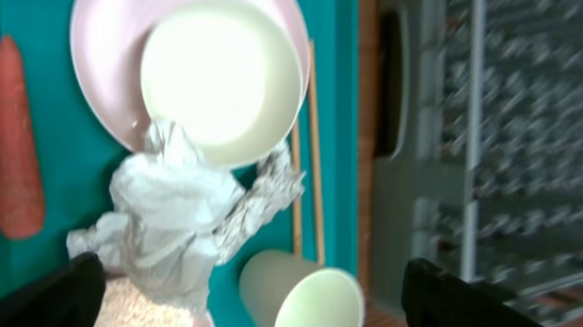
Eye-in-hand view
What's the sideways correction so the jaws line up with the bowl at (222, 75)?
a) right 26 millimeters
b) left 26 millimeters
b) left 26 millimeters
How far forward of the tool tip is the bowl at (222, 75), along the tool axis?
a) 25 millimeters
b) 212 millimeters
c) 104 millimeters
d) 51 millimeters
b) 212 millimeters
